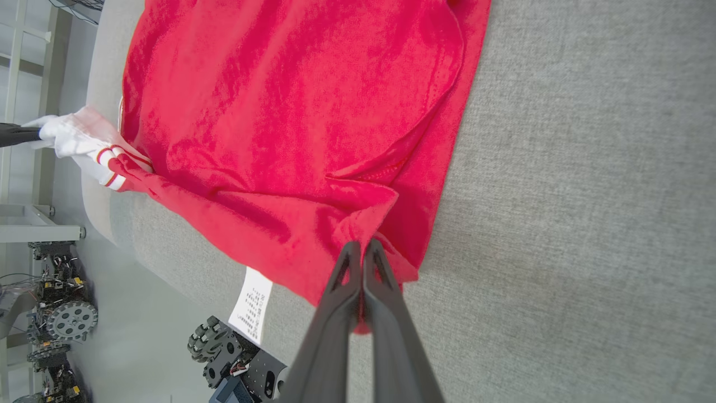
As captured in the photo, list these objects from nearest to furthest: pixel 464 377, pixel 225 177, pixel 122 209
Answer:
pixel 464 377 → pixel 225 177 → pixel 122 209

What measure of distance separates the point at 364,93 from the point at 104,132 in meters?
0.26

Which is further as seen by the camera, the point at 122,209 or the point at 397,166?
the point at 122,209

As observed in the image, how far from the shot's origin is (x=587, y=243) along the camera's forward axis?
0.390 ft

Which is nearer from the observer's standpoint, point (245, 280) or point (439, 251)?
point (439, 251)

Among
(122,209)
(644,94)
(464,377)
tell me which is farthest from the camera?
(122,209)

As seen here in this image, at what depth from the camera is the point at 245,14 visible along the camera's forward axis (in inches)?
8.34

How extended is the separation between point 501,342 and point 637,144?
10.8 cm

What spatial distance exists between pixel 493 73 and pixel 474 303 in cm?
11.8

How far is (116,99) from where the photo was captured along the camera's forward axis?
0.37 meters

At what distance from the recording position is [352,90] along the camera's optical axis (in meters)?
0.17

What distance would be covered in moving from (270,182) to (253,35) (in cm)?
11.7

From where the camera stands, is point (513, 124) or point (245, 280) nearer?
point (513, 124)

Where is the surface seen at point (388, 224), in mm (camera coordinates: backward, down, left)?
(-160, 14, -18)

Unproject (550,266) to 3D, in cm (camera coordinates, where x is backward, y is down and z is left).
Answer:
(-12.6, 3.0, -8.9)

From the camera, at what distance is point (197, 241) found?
0.872 ft

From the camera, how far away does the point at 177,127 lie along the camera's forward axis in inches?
10.39

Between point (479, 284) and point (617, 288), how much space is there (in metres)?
0.06

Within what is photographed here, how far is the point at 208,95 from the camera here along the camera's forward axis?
240mm

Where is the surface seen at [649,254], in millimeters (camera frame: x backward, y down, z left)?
(-109, 22, -120)

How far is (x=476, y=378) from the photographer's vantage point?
5.58 inches

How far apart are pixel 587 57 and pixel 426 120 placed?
76 millimetres

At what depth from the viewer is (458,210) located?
0.14 metres
